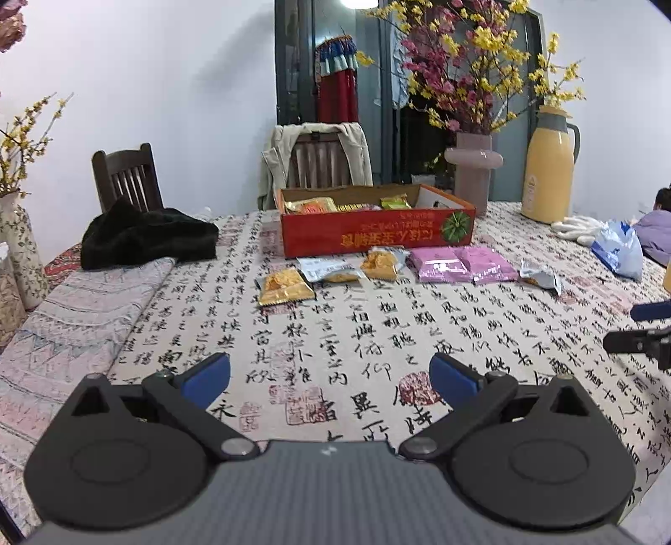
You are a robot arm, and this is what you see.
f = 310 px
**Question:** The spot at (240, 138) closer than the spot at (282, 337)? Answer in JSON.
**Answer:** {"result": false}

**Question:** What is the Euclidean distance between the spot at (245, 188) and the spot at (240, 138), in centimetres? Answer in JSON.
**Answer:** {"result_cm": 33}

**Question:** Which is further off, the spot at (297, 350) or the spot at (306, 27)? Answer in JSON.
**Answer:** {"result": "spot at (306, 27)"}

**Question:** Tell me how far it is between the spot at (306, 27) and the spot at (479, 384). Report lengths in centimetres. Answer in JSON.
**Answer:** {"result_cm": 224}

